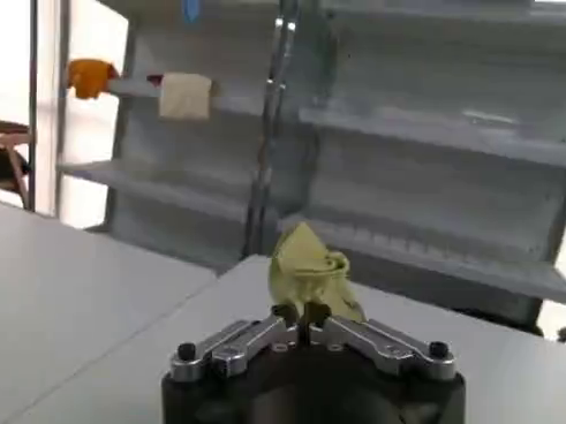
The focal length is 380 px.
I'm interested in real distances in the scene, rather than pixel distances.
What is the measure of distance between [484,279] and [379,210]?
19.62 inches

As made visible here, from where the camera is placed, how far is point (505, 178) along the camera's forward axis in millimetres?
1354

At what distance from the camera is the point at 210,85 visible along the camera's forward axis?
4.146 feet

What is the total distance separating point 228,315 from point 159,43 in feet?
5.215

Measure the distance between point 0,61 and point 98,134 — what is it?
846 millimetres

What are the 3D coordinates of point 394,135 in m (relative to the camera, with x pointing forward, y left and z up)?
(1.108, -0.323, 0.222)

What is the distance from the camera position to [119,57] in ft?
6.828

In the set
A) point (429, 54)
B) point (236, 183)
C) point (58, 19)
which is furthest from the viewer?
point (58, 19)

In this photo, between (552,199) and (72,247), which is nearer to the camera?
(72,247)

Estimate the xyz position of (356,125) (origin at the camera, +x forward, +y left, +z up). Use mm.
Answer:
(1123, -216, 255)

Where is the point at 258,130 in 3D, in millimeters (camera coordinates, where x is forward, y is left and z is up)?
(1621, 103, 344)

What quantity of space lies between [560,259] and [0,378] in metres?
1.624

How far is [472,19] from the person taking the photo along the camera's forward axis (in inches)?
39.94

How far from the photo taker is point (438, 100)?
1409 millimetres

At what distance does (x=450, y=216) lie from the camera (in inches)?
56.27

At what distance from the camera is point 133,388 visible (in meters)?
0.351

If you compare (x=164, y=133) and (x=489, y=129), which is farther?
(x=164, y=133)

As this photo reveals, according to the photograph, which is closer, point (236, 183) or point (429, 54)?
point (429, 54)

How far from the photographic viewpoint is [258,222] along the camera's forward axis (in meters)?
1.169

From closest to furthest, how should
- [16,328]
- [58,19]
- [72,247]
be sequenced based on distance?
[16,328], [72,247], [58,19]

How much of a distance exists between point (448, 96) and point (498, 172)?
326mm

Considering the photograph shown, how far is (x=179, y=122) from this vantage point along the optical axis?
172.5 cm

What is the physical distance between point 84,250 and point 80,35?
203.1 centimetres
